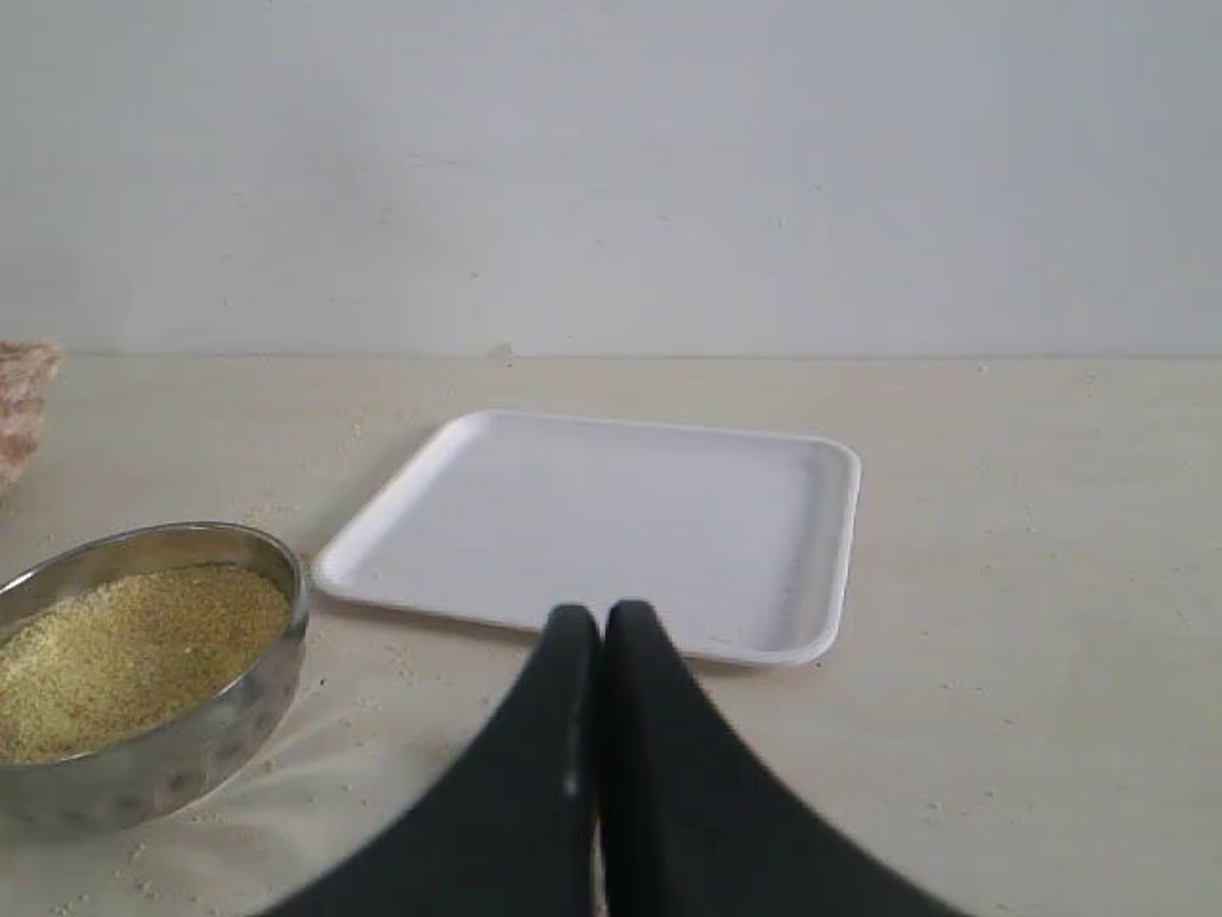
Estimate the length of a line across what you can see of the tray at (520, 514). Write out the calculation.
True size ~ 26.1 cm
Opposite edges: (373, 497), (848, 559)
Size in the image = sqrt((848 - 373)**2 + (559 - 497)**2) = 479 px
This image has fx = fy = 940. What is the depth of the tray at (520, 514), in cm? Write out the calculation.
Distance = focal length * true size / size in the image = 940 * 26.1 / 479 = 51.2 cm
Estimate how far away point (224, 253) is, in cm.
72.5
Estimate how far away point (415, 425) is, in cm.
63.6
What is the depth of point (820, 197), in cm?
62.6
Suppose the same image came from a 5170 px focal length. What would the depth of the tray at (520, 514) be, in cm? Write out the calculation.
Distance = focal length * true size / size in the image = 5170 * 26.1 / 479 = 281.7 cm
